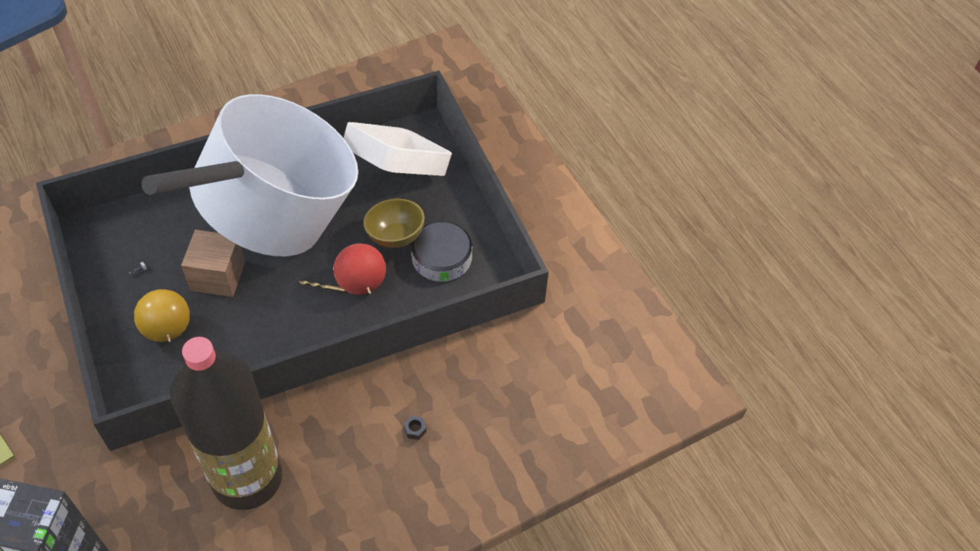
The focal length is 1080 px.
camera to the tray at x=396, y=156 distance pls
The distance from the camera to the tray at x=396, y=156 is 1.5 m.
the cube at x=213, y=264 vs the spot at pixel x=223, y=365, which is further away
Of the pair the cube at x=213, y=264 and the spot at pixel x=223, y=365, the one farther out is the cube at x=213, y=264.
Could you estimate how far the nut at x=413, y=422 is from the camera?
Seen from the camera, the nut at x=413, y=422 lies at a depth of 1.4 m.
